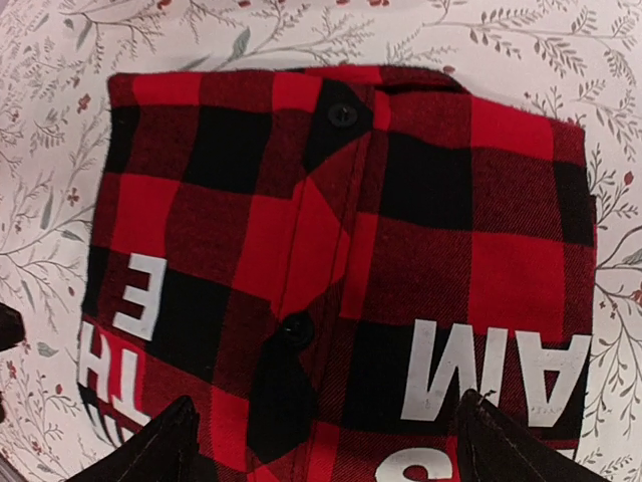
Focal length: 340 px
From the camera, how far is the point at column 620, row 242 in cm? ~14.1 centimetres
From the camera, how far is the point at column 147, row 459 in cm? ~6.1 centimetres
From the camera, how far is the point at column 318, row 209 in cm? ~12.2 centimetres
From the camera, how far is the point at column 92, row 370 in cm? ~14.1 centimetres
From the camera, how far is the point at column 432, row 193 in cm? ~12.4 centimetres
